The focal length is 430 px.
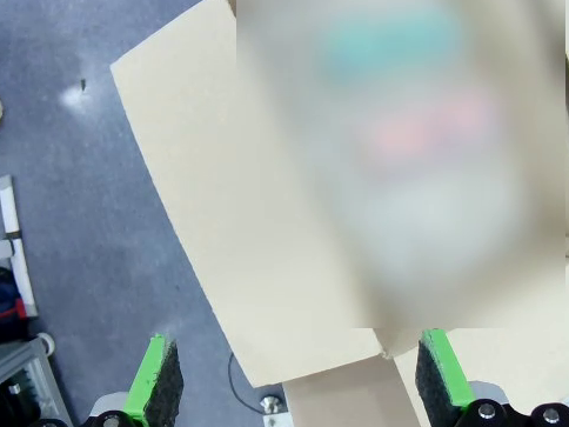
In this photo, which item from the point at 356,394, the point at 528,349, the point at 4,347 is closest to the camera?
the point at 528,349

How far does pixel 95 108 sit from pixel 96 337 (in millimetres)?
775

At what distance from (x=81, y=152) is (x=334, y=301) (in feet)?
3.99

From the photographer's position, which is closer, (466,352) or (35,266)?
(466,352)

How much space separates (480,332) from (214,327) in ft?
3.61

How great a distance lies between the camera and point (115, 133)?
130.0 cm

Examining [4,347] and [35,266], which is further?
[35,266]

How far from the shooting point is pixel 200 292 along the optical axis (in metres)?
1.33

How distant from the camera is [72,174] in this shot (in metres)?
1.31

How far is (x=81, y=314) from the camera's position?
1.34 m

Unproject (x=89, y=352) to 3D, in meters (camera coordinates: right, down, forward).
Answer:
(-0.689, 0.484, 1.344)

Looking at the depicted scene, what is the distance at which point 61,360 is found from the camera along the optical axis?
1346 millimetres

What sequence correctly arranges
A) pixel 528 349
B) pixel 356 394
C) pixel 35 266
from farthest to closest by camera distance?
pixel 35 266, pixel 356 394, pixel 528 349

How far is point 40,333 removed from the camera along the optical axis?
1324 mm

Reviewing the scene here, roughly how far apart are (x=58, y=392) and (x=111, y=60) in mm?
1160

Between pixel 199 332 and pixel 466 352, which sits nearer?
pixel 466 352

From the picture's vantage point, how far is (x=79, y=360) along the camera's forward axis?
134.6 centimetres

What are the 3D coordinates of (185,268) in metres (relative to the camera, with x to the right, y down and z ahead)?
(-0.317, 0.175, 1.328)

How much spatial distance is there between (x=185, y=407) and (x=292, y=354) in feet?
3.83

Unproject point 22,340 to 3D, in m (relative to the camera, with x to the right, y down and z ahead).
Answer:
(-0.940, 0.447, 1.282)

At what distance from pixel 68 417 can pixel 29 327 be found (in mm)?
355

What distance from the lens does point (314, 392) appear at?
523 mm

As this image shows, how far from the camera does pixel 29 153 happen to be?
1304mm
